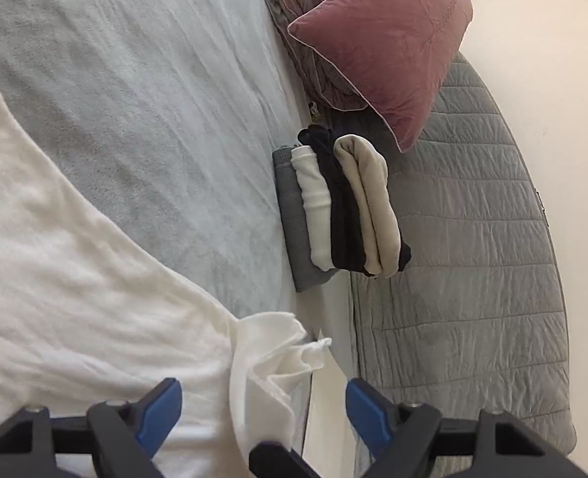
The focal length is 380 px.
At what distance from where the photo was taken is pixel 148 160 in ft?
0.623

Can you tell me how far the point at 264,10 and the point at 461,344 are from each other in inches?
34.04

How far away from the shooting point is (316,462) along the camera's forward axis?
371 millimetres

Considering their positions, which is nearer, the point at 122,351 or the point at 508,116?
the point at 122,351

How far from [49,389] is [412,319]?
842mm

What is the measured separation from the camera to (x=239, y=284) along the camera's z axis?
27.9cm

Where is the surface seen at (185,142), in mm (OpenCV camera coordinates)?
(-71, -66, 240)

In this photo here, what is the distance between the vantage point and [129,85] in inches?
7.17

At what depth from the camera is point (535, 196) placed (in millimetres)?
993

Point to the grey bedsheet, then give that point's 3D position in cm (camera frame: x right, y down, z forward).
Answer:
(146, 108), at (-8.2, -7.8, 19.7)

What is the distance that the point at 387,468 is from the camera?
0.064 m

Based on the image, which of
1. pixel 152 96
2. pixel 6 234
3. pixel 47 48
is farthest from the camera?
pixel 152 96

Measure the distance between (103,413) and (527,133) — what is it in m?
1.477

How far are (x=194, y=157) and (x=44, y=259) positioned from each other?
157 mm

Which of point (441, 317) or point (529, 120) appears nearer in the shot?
point (441, 317)

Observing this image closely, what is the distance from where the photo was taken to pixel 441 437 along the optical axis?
3.17 inches

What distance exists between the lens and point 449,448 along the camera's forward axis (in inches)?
3.10

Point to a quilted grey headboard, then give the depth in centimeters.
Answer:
(468,269), 89.6 centimeters

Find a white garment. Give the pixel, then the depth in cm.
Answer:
(15, 269), 9.3 cm

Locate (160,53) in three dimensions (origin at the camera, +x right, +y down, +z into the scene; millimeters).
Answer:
(-87, -130, 225)
